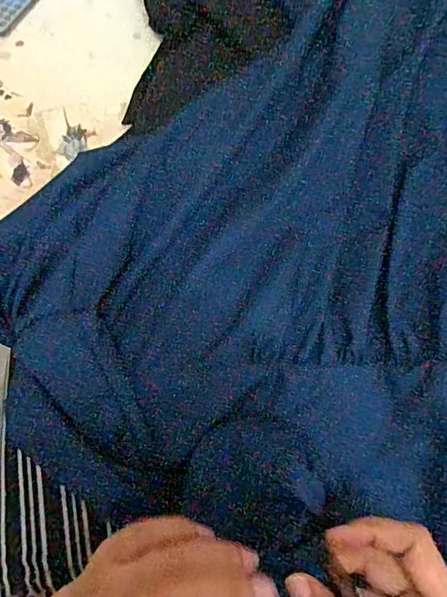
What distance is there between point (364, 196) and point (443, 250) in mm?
75

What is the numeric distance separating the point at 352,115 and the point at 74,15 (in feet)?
1.10

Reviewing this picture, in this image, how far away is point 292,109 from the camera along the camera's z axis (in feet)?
1.28

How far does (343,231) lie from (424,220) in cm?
6.3

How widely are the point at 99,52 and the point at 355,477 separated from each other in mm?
473

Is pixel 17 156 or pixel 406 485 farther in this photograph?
pixel 17 156

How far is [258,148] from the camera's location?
0.39 metres

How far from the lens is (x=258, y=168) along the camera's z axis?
1.277 feet

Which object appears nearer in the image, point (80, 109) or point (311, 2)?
point (311, 2)

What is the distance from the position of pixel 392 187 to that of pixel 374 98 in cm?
7.7

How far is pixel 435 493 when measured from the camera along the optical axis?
12.75 inches

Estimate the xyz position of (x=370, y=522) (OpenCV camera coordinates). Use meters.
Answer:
(0.078, 0.119, 0.250)

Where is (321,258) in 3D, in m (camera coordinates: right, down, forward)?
(0.080, -0.033, 0.387)

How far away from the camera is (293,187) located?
0.39 m

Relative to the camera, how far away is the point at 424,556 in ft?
0.77

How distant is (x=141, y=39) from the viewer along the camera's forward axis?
502 mm

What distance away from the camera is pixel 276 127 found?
389 mm

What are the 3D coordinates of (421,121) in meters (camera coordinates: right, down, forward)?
(0.162, -0.145, 0.390)

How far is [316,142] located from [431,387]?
0.21m

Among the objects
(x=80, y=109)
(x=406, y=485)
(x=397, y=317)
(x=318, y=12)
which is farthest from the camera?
(x=80, y=109)

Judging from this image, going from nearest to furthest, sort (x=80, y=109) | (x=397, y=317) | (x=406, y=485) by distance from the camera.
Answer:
(x=406, y=485) → (x=397, y=317) → (x=80, y=109)

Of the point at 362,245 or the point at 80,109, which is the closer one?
the point at 362,245

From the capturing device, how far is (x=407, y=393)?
35.0 cm
